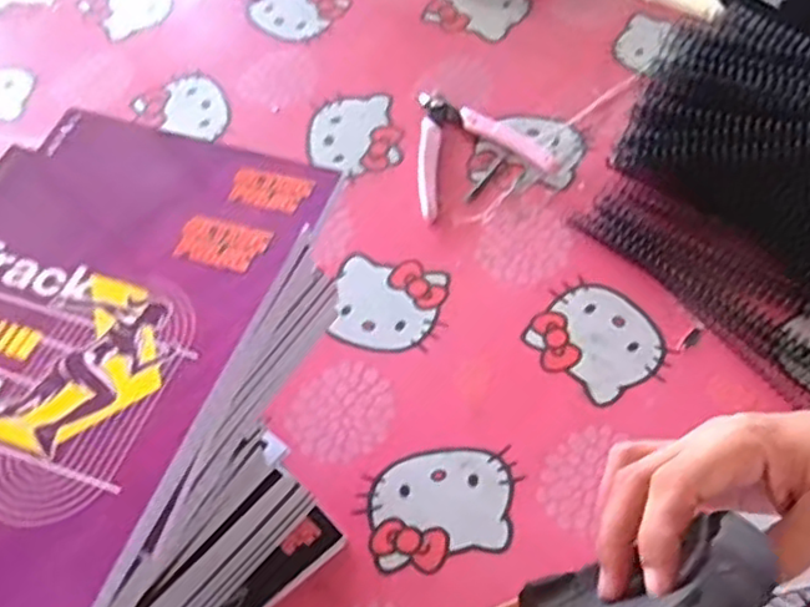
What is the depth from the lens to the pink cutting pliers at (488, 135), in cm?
55.4
